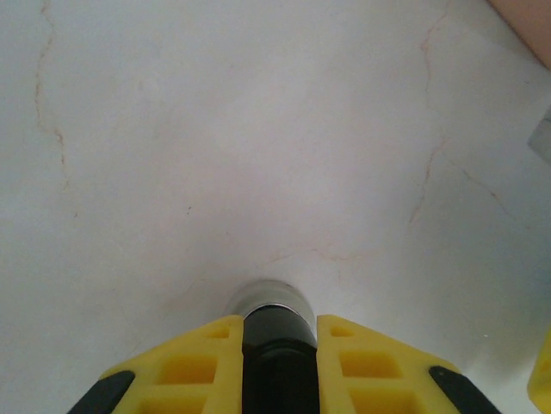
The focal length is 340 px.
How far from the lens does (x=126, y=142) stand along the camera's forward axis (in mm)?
133

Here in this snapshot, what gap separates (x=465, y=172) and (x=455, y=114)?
27 millimetres

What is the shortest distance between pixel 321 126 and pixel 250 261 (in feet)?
0.211

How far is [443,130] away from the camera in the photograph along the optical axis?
0.503ft

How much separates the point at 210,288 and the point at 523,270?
0.141 metres

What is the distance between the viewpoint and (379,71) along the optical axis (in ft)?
0.495

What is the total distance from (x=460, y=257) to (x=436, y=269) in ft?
0.042

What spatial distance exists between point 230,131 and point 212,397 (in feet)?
0.343

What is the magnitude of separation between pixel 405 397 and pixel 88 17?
16.5 cm

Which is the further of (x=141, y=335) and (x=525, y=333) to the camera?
(x=525, y=333)

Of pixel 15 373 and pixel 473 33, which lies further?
pixel 473 33

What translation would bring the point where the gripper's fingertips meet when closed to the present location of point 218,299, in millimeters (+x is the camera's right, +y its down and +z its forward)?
(-24, 2, 40)

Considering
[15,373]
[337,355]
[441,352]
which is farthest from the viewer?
[441,352]

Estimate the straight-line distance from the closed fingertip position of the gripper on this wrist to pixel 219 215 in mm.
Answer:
58

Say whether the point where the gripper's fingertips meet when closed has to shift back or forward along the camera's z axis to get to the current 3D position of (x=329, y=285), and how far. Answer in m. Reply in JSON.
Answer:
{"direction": "forward", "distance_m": 0.047}

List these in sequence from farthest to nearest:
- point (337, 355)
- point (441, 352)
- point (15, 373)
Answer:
point (441, 352) > point (15, 373) > point (337, 355)

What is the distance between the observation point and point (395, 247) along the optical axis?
5.75 inches

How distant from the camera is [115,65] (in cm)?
13.4

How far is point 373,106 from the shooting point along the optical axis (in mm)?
149

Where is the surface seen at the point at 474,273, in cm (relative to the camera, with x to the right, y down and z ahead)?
(8.9, 3.0, 15.1)

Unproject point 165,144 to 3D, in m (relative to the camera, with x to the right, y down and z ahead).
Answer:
(-0.044, -0.025, 0.135)

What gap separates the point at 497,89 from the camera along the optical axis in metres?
0.159

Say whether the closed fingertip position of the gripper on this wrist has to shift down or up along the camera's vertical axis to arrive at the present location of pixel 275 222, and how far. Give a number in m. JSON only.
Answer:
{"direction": "up", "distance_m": 0.028}

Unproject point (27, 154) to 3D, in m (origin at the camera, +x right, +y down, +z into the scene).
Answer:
(-0.095, -0.020, 0.127)

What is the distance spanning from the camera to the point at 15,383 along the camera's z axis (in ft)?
0.398

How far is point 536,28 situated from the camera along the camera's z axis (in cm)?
15.6
